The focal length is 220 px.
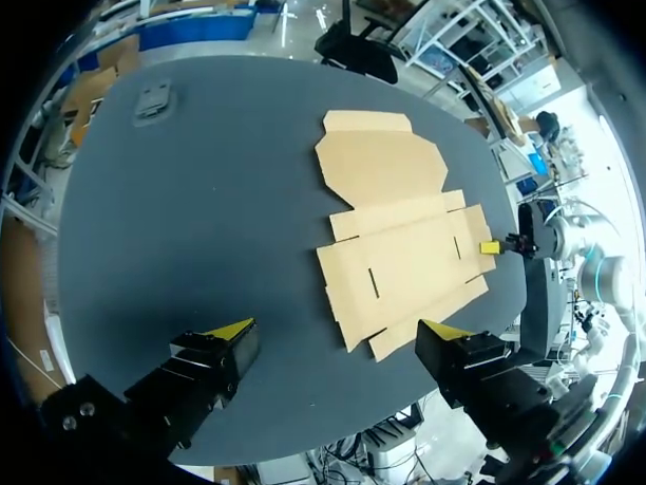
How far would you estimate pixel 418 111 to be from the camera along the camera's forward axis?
1.557 feet

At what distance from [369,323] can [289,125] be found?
1.061 ft

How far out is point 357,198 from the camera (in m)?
0.32

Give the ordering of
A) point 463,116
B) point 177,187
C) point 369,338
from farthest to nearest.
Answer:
point 463,116 > point 369,338 > point 177,187

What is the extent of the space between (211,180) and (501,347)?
318 millimetres

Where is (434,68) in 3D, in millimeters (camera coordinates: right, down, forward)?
(1445, -2379, 2016)

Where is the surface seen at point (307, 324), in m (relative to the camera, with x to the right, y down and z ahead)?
(-0.020, 0.102, 0.261)

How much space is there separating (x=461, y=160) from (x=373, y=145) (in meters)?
0.33

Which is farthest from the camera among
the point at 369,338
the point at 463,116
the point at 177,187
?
the point at 463,116

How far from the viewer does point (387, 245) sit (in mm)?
320

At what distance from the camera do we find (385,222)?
328 mm

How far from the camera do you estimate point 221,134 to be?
273 millimetres

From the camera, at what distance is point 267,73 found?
328 millimetres

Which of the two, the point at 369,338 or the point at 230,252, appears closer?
the point at 230,252

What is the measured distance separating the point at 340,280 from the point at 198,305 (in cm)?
18.0

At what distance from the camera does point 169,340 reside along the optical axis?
19.5 centimetres

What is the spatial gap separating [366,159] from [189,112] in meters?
0.31

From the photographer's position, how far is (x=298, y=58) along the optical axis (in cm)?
137.2

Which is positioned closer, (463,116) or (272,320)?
(272,320)

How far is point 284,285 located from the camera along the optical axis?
262 millimetres

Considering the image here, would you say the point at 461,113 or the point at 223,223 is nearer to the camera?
the point at 223,223

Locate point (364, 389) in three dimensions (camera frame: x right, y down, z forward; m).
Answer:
(0.057, 0.211, 0.265)

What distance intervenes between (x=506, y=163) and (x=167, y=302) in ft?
13.24
